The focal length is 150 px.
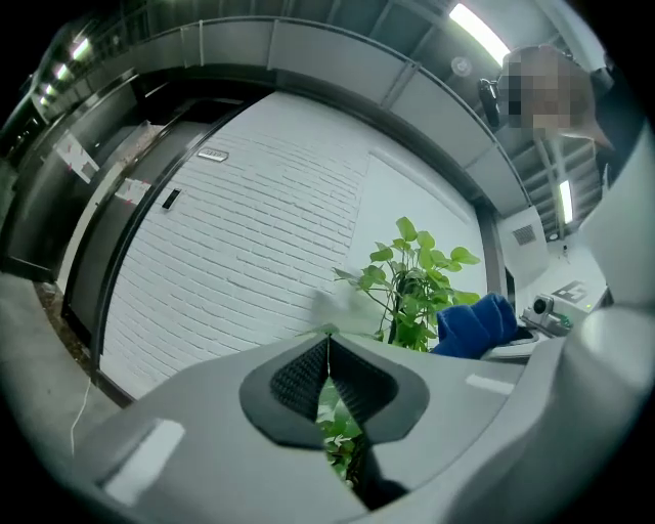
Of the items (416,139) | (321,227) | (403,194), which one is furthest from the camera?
(416,139)

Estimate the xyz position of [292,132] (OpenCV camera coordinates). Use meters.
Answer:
(-0.324, -1.144, 1.165)

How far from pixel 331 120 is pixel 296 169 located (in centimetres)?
99.5

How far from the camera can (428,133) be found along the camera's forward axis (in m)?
1.259

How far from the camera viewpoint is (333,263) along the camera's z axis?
3.092 feet

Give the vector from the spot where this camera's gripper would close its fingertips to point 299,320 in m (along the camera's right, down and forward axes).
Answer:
(-0.161, 0.286, 0.684)

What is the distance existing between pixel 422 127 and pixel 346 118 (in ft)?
2.943

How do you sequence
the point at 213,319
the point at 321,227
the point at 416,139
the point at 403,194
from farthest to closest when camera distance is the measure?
the point at 416,139 > the point at 403,194 > the point at 321,227 > the point at 213,319

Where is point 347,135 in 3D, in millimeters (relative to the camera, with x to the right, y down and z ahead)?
(208, -1300, 1385)

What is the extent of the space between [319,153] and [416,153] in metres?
1.536

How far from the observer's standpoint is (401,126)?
5.014 feet

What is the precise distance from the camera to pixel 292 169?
1044 mm

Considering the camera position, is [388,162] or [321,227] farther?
[388,162]

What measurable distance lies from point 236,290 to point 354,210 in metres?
0.931

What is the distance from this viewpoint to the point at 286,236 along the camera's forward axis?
89.8 cm

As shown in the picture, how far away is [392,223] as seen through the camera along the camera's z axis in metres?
1.204

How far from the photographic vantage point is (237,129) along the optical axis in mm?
1008

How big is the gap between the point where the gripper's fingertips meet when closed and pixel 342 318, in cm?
81.5

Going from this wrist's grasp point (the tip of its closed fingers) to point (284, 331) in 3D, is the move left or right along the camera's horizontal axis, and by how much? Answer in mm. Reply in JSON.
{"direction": "left", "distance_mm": 239}

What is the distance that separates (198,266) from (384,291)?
1.134 m

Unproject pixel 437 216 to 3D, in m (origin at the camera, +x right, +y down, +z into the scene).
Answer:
(1.235, -0.470, 1.504)

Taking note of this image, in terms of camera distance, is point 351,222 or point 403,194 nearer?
point 351,222

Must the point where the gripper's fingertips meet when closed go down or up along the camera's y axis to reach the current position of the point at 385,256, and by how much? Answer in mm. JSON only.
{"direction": "up", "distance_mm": 62}

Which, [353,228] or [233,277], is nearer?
[233,277]

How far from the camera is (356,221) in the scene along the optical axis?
3.555 feet

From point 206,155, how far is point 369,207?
4.415 ft

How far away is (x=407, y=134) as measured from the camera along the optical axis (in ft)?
5.250
